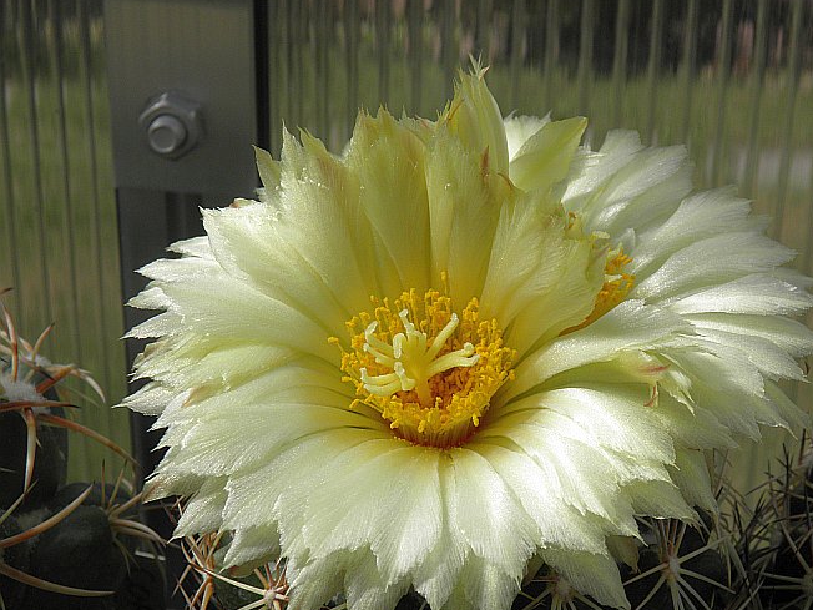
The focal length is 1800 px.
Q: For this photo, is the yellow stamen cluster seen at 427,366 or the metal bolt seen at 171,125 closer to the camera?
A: yellow stamen cluster
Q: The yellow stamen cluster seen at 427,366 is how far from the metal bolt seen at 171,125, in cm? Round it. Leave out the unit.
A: 10
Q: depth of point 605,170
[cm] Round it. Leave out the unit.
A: 26
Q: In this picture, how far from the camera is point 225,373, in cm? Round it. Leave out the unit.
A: 22
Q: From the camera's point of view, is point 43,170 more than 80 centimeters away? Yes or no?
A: no
